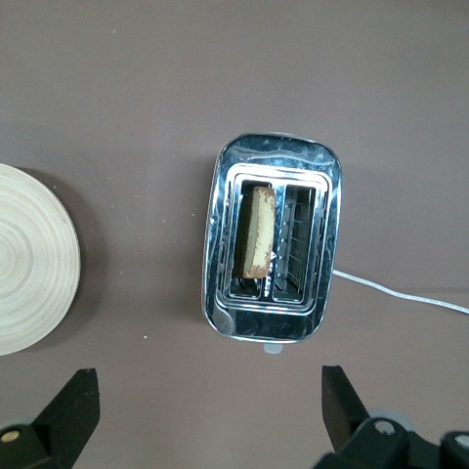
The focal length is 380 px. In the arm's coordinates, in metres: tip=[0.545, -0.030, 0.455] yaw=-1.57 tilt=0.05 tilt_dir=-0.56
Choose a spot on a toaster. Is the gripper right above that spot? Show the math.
Toaster: pixel (325, 195)
Going straight down, the gripper lands at: (217, 269)
Gap right in the picture: about 0.127 m
Gap up in the picture: about 0.085 m
Picture right, in the arm's axes = (cos(yaw), sin(yaw)) = (cos(-1.57), sin(-1.57)) = (0.001, -1.000)
Picture up, in the arm's axes = (-sin(yaw), cos(yaw)) = (1.000, 0.001)
Move = gap right * picture right + gap up * picture up = 0.127 * (0.001, -1.000) + 0.085 * (1.000, 0.001) = (0.085, -0.127) m
Goal = tip + move = (0.545, -0.030) + (0.085, -0.127) = (0.630, -0.157) m
Distance to move = sqrt(0.085^2 + (-0.127)^2) = 0.153 m
Lined up (within 0.02 m)? 0.153 >= 0.02, so no
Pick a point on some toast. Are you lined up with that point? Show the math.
Toast: pixel (258, 232)
Going straight down, the gripper lands at: (217, 269)
Gap right in the picture: about 0.043 m
Gap up in the picture: about 0.046 m
Picture right, in the arm's axes = (cos(yaw), sin(yaw)) = (cos(-1.57), sin(-1.57)) = (0.001, -1.000)
Picture up, in the arm's axes = (-sin(yaw), cos(yaw)) = (1.000, 0.001)
Move = gap right * picture right + gap up * picture up = 0.043 * (0.001, -1.000) + 0.046 * (1.000, 0.001) = (0.046, -0.043) m
Goal = tip + move = (0.545, -0.030) + (0.046, -0.043) = (0.591, -0.073) m
Distance to move = sqrt(0.046^2 + (-0.043)^2) = 0.063 m
Lined up (within 0.02 m)? 0.063 >= 0.02, so no
